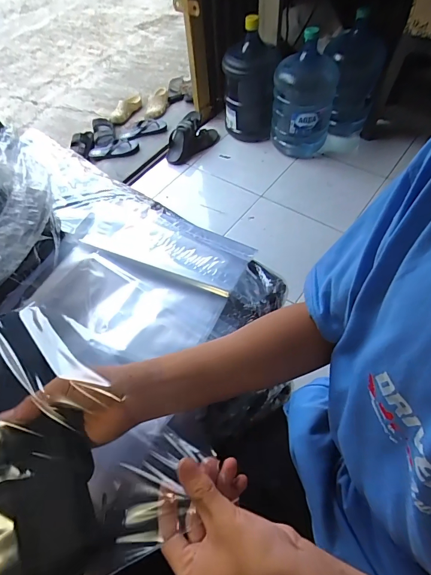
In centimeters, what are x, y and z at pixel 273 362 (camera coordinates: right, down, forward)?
(6.0, 7.7, 37.5)

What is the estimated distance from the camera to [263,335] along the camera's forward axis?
0.383m

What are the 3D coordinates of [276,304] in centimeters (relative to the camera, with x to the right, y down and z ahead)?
(9.9, 2.8, 59.3)

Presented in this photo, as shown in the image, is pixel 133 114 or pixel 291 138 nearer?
pixel 291 138

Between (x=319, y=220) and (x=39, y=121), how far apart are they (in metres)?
1.934

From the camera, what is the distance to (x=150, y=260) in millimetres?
638

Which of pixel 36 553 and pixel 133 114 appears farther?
pixel 133 114

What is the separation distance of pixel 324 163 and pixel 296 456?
1.549m

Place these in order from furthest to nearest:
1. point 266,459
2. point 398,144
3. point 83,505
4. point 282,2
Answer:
point 398,144, point 282,2, point 266,459, point 83,505

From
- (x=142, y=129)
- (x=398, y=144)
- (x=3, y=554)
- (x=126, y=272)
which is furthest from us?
(x=142, y=129)

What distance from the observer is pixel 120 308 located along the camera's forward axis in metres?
0.601

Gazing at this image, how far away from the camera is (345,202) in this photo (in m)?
1.535

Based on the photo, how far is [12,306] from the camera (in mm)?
582

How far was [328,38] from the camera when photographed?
159.6cm

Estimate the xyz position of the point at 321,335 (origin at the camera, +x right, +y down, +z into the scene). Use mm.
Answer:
(113, 50, 386)

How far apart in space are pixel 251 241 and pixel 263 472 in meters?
1.086

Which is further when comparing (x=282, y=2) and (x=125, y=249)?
(x=282, y=2)

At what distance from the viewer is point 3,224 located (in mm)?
555

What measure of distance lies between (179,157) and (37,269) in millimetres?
1296

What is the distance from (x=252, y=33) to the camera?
4.808 feet

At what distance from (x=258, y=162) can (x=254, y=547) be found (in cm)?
166.5

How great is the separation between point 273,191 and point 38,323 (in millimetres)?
1375

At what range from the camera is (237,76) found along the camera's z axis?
1660 millimetres
